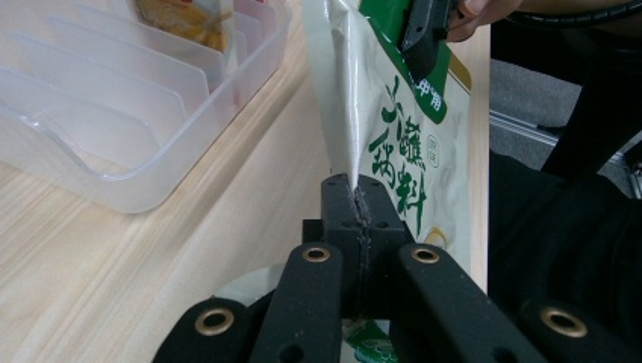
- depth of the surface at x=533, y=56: 143.6 cm.
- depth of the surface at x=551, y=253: 30.4 cm.
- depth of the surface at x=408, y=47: 13.4 cm.
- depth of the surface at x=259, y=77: 28.6 cm.
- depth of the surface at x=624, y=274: 26.0 cm.
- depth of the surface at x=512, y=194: 36.0 cm.
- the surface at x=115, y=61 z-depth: 23.3 cm.
